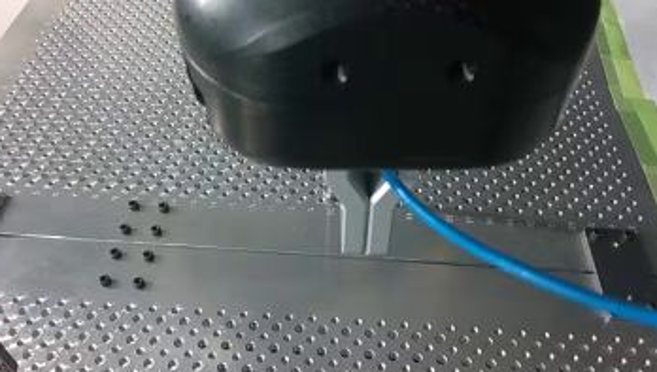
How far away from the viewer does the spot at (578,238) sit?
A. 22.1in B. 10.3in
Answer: A
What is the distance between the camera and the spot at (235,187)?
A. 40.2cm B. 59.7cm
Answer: B
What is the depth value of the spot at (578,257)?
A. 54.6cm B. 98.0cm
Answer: A
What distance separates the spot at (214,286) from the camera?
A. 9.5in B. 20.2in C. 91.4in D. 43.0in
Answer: B
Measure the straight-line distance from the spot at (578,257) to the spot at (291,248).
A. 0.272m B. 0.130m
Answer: A
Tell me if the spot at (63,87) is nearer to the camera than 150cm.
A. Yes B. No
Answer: A
